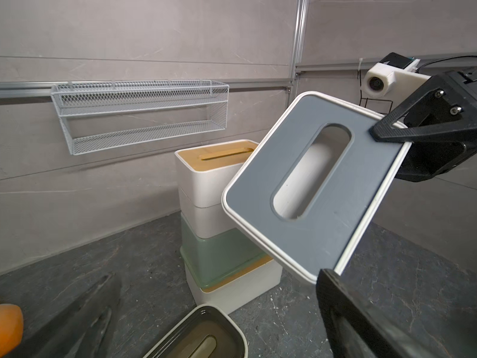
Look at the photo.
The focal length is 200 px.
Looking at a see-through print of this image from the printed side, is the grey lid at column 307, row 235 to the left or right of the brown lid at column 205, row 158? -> Right.
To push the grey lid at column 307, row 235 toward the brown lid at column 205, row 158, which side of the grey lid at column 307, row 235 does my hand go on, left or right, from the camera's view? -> Right.
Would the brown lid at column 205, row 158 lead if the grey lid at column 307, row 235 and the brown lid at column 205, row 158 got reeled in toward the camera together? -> No.
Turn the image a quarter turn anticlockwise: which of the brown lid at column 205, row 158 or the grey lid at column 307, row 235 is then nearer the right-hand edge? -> The grey lid.
